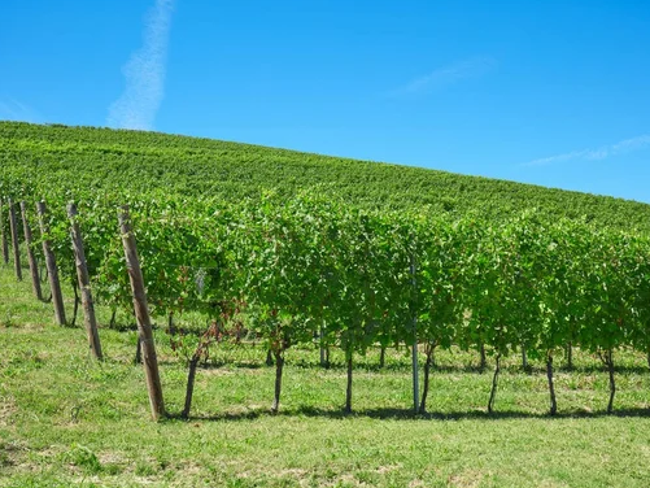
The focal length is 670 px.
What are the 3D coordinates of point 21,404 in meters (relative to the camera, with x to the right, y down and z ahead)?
(-4.52, 2.39, 10.03)

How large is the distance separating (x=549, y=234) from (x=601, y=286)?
4.76 ft

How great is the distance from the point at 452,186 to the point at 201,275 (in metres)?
40.5

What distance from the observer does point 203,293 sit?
11.5 meters

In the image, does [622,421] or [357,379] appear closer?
[622,421]

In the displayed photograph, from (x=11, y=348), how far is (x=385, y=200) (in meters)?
32.5

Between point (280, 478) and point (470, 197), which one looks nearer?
point (280, 478)

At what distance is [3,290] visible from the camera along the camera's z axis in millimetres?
20169

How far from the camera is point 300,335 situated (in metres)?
11.8

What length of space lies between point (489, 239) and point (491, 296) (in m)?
1.30

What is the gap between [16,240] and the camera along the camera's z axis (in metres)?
21.0

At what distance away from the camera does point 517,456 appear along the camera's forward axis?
8366mm

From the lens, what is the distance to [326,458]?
8.07 metres

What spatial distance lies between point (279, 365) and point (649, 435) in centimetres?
584

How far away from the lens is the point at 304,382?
13.3 m

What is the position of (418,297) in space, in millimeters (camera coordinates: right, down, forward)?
(1724, 993, 12396)

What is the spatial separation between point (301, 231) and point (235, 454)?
442 cm

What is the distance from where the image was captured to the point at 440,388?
13593 mm

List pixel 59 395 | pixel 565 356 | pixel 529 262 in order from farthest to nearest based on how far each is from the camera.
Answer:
pixel 565 356
pixel 529 262
pixel 59 395

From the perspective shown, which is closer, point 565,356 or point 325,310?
point 325,310

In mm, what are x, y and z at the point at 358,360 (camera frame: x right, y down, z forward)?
(802, 2760, 15968)

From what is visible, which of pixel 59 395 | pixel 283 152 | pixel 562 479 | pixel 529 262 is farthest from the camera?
pixel 283 152

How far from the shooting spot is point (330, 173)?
51978 mm
